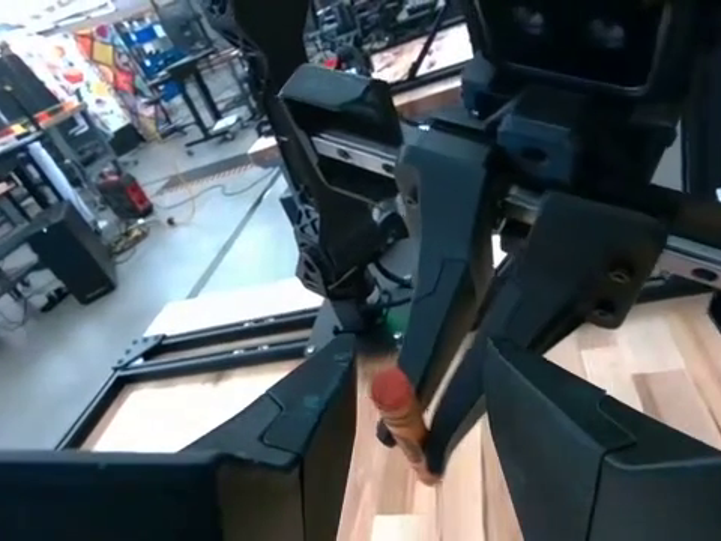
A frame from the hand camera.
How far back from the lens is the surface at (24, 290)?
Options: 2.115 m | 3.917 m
3.917 m

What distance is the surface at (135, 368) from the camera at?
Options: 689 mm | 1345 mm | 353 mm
689 mm

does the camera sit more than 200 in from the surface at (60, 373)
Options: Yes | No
No

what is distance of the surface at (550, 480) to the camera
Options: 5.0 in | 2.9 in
2.9 in

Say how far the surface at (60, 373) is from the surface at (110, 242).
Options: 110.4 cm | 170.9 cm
170.9 cm

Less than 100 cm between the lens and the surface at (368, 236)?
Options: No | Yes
Yes

